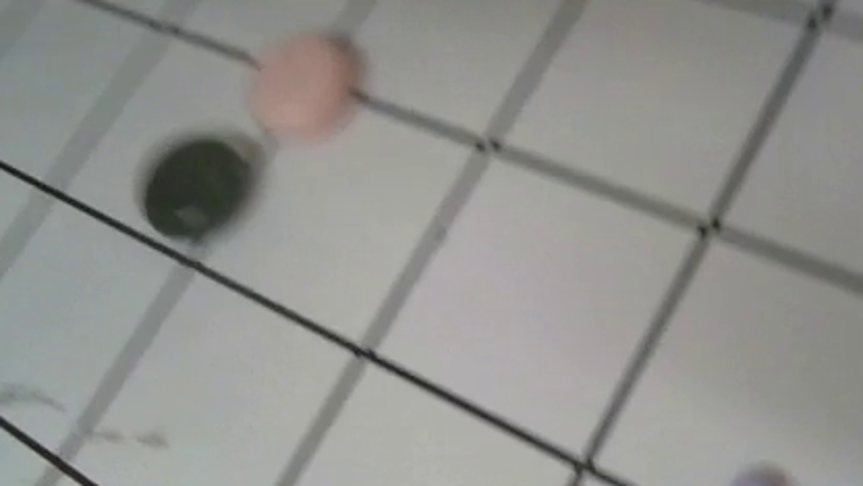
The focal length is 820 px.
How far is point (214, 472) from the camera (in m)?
0.32
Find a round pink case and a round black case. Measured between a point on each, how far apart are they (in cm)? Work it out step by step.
Round pink case: pixel (303, 84), depth ≈ 35.3 cm
Round black case: pixel (200, 187), depth ≈ 34.9 cm
Offset in the image plane ≈ 6.3 cm
Depth offset = 35.3 - 34.9 = 0.4 cm
Straight-line distance = √(offset in the image plane² + depth offset²) = √(6.3² + 0.4²) = 6.3 cm
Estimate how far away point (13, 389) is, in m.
0.36
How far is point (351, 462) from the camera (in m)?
0.31
